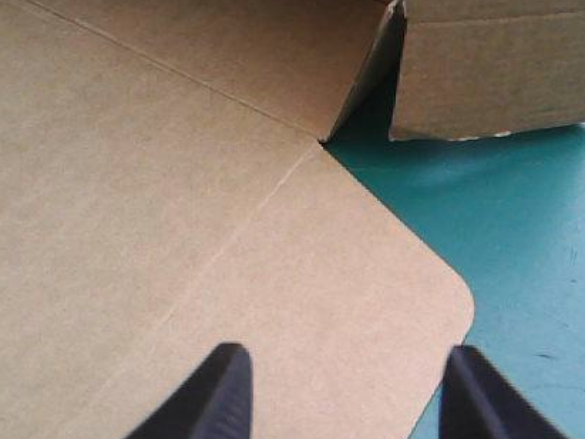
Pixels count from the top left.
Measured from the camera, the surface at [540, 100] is 289 mm away.
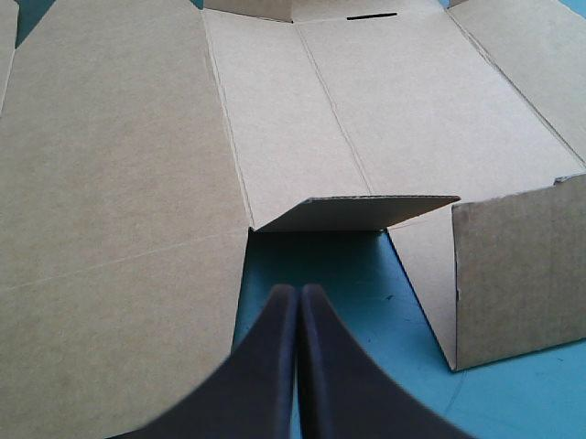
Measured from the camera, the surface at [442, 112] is 409 mm away.
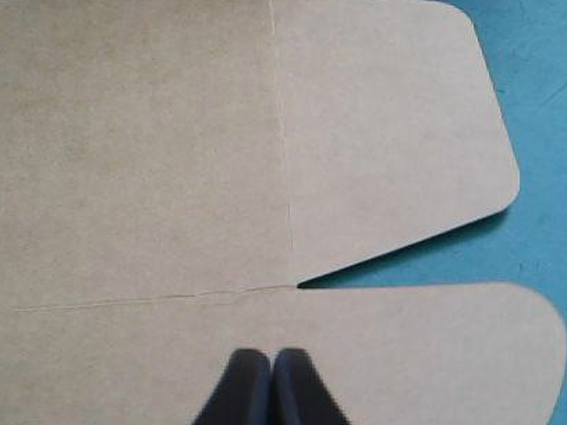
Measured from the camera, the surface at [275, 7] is 371 mm away.
